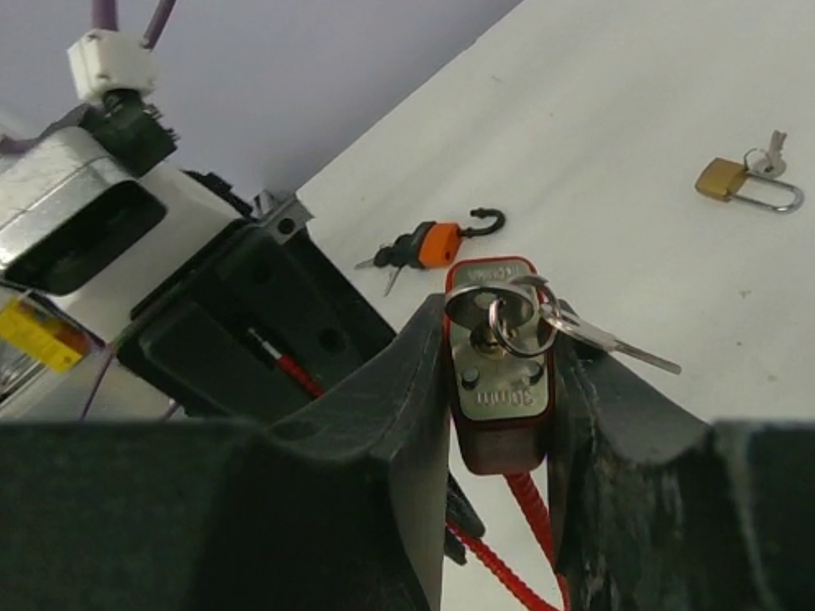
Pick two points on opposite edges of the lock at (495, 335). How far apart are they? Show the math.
True size ≈ 4.0 cm
Endpoints: (488, 258), (509, 472)
Apparent size = √((509 − 488)² + (472 − 258)²) = 215 px
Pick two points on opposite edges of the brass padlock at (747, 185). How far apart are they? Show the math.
True size ≈ 7.2 cm
Endpoints: (701, 174), (803, 200)
Apparent size = √((803 − 701)² + (200 − 174)²) = 105 px
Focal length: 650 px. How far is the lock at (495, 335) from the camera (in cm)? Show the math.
Depth = focal length × true size / apparent size = 650 × 4.0 / 215 = 12.1 cm
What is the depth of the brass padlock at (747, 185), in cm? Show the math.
Depth = focal length × true size / apparent size = 650 × 7.2 / 105 = 44.6 cm
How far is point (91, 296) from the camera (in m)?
0.196
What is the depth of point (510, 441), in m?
0.115
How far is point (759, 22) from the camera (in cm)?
56.0
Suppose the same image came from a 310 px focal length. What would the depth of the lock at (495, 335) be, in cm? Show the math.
Depth = focal length × true size / apparent size = 310 × 4.0 / 215 = 5.8 cm
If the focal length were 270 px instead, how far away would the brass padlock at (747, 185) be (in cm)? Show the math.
Depth = focal length × true size / apparent size = 270 × 7.2 / 105 = 18.5 cm
